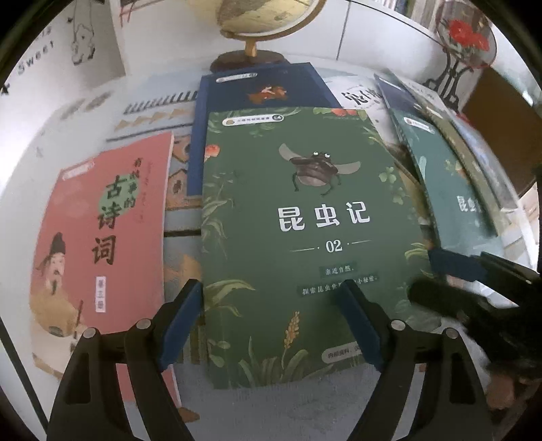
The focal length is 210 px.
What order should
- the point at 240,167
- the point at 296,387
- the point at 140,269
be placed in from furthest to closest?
the point at 240,167, the point at 140,269, the point at 296,387

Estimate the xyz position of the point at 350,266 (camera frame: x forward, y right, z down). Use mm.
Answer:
(124, 52, 26)

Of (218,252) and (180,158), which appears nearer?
(218,252)

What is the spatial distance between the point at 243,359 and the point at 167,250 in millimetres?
87

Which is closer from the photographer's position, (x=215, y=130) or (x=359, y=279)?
(x=359, y=279)

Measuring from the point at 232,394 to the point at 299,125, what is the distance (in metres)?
0.22

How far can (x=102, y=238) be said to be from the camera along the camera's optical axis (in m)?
0.13

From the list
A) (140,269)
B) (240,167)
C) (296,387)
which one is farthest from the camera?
(240,167)

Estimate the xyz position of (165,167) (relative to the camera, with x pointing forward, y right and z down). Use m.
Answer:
(0.158, -0.089, -0.050)

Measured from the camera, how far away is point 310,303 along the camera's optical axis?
0.11 metres

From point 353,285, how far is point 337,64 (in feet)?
1.53

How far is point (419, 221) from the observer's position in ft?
0.49

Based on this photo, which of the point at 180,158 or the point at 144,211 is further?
the point at 180,158

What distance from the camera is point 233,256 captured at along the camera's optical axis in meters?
0.12

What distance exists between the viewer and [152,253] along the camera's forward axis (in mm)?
127

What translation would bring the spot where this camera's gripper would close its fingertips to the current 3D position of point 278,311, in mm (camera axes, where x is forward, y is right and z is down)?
(-20, 6, 14)

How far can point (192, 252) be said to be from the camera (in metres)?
0.13

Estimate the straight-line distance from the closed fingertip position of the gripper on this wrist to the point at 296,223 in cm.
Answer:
4.1

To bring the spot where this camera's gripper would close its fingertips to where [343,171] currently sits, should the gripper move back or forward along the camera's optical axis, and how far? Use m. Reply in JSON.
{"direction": "forward", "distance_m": 0.024}

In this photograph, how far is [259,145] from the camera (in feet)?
0.53

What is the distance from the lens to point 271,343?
4.07 inches

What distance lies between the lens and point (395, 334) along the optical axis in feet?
0.21

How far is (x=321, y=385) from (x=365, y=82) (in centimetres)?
40.1

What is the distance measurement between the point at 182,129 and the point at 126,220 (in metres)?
0.12

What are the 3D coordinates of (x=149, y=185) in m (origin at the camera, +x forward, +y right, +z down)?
(0.150, -0.098, -0.034)

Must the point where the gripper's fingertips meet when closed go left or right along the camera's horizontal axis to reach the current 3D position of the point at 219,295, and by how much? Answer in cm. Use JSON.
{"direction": "left", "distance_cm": 2.8}

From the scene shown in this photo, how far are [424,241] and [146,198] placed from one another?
232 mm
